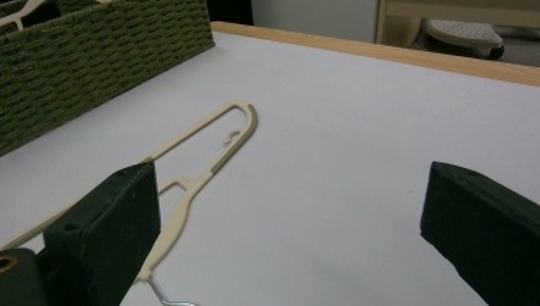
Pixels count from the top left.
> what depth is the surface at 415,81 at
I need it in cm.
I'd estimate 38.9 centimetres.
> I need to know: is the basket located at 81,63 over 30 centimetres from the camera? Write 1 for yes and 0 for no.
1
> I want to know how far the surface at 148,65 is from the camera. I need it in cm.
47.9 centimetres.
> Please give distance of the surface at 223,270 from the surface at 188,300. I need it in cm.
Roughly 3.0 centimetres.
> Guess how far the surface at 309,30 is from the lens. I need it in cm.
Looks like 165.2 centimetres.
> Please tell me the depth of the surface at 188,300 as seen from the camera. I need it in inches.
Roughly 8.1 inches.
